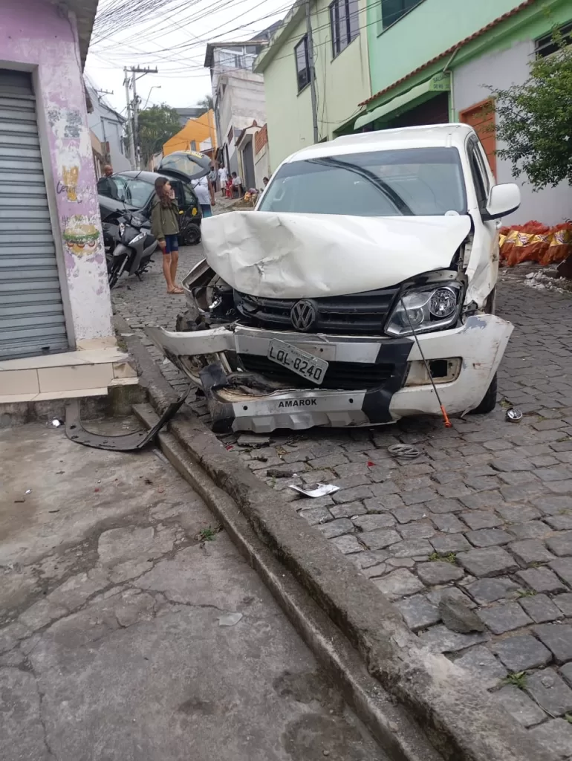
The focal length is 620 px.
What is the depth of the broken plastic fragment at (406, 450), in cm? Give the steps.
Edges: (387, 450), (422, 453)
Physical span ≈ 22.9 cm
Span in the image = √((422 - 387)² + (453 - 450)²) = 35 px
Distance = focal length × physical span / span in the image = 620 × 22.9 / 35 = 405.7 cm
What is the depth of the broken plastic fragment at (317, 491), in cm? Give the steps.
Edges: (291, 489), (339, 487)
Physical span ≈ 28.2 cm
Span in the image = √((339 - 291)² + (489 - 487)²) = 48 px
Distance = focal length × physical span / span in the image = 620 × 28.2 / 48 = 364.2 cm
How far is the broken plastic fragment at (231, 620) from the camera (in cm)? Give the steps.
Edges: (218, 622), (242, 616)
Physical span ≈ 11.0 cm
Span in the image = √((242 - 218)² + (622 - 616)²) = 25 px
Distance = focal length × physical span / span in the image = 620 × 11.0 / 25 = 272.8 cm
